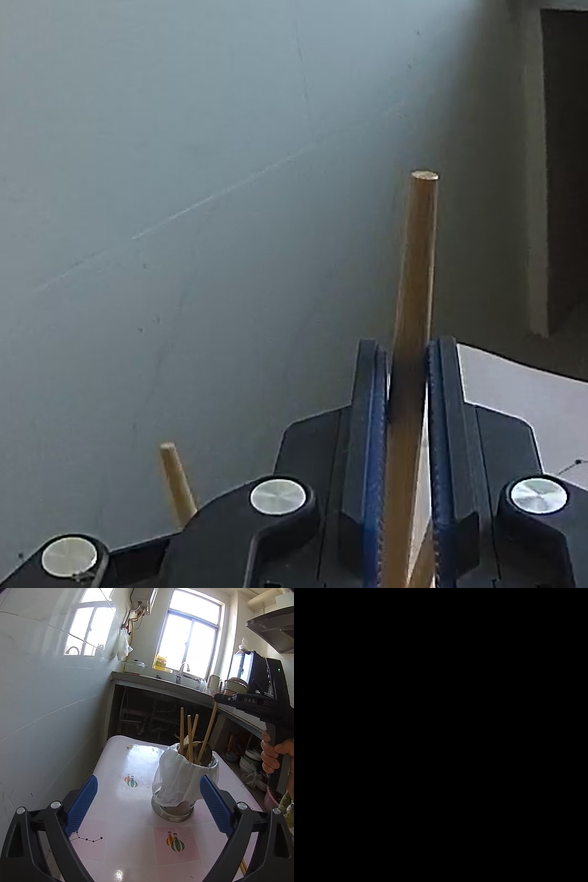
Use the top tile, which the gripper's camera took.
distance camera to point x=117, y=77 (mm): 578
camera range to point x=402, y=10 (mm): 829
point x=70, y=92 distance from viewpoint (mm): 550
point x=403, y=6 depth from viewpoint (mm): 827
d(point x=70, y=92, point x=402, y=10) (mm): 478
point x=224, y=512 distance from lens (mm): 82
